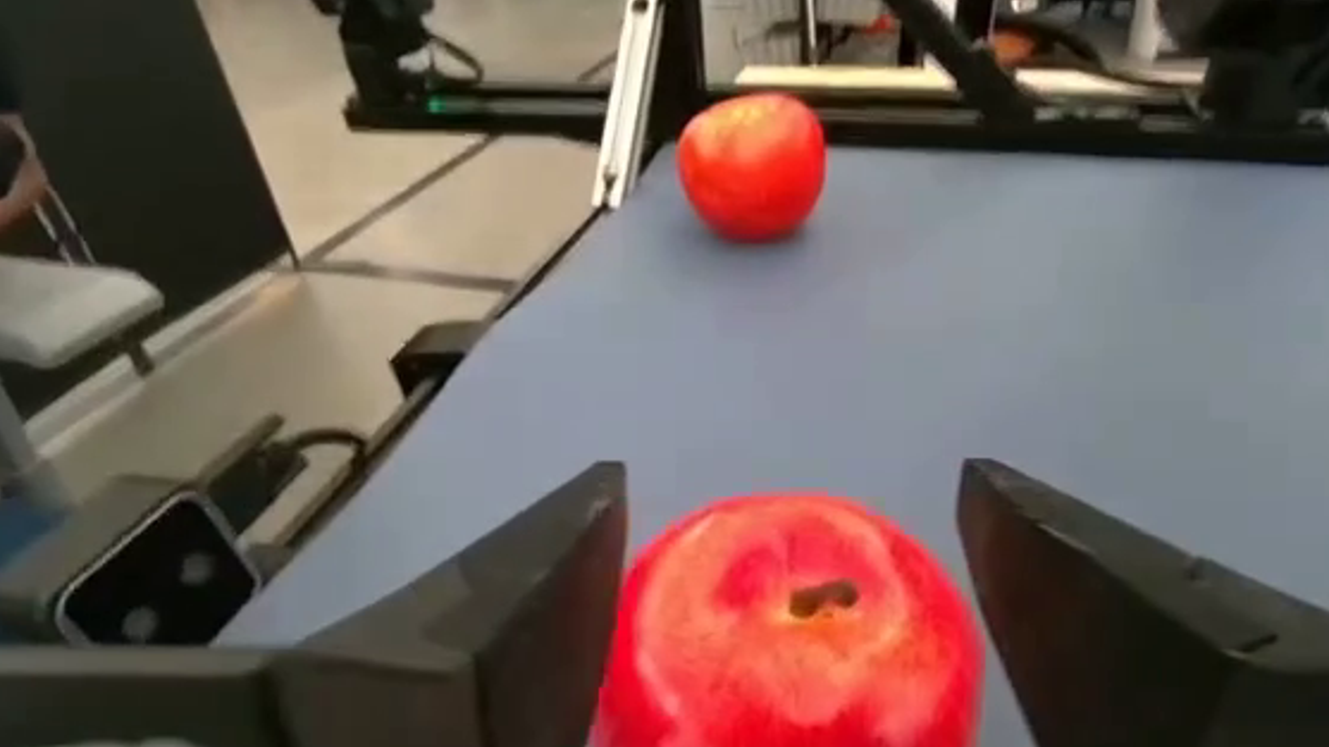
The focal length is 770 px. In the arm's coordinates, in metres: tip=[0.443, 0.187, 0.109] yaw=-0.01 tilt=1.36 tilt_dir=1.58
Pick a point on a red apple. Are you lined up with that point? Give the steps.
Red apple: pixel (795, 676)
Where the gripper would land if it went straight down: (801, 627)
Gap right in the picture ≈ -0.002 m
Gap up in the picture ≈ -0.008 m
Picture right, in the arm's axes = (cos(yaw), sin(yaw)) = (cos(-0.01), sin(-0.01)) = (1.000, -0.010)
Picture up, in the arm's axes = (-sin(yaw), cos(yaw)) = (0.010, 1.000)
Move = gap right × picture right + gap up × picture up = -0.002 × (1.000, -0.010) + (-0.008) × (0.010, 1.000) = (-0.002, -0.008) m
Goal = tip + move = (0.443, 0.187) + (-0.002, -0.008) = (0.441, 0.179) m
Distance to move = √((-0.002)² + (-0.008)²) = 0.008 m
Lined up (within 0.02 m)? 0.008 < 0.02, so yes
